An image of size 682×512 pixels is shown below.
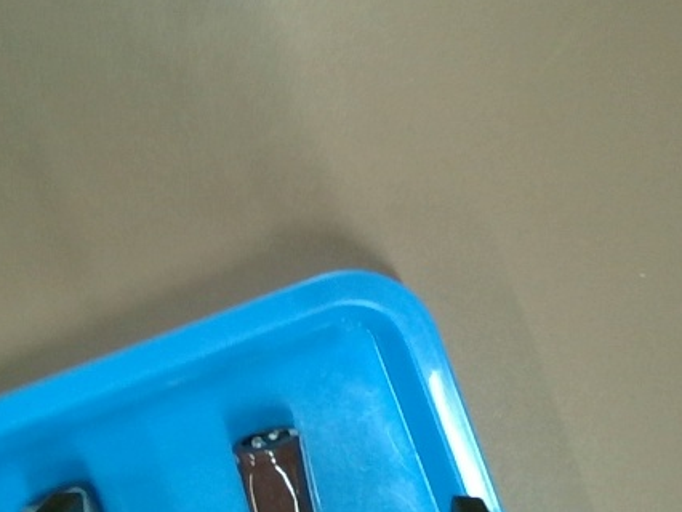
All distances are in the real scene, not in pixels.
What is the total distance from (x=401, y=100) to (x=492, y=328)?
0.357 feet

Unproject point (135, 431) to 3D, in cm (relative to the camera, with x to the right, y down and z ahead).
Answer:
(-9.3, 7.9, 27.1)

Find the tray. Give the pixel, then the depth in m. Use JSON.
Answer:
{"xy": [421, 368], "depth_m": 0.246}

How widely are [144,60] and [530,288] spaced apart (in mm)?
197

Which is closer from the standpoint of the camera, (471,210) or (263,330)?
(263,330)

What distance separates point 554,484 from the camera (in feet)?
0.932

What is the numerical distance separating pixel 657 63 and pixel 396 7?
0.381 ft

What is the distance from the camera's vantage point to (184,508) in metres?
0.273

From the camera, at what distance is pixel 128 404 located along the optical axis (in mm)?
270

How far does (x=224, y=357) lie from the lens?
0.855 feet

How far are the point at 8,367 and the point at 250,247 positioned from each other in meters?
0.123

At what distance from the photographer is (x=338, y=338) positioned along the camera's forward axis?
27.5 centimetres

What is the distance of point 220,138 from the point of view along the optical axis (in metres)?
0.272

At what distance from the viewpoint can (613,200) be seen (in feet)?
0.925

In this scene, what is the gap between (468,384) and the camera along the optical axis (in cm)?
28.1

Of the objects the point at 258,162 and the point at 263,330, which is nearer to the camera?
the point at 263,330

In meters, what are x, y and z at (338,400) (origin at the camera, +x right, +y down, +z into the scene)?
(-0.001, 0.065, 0.275)
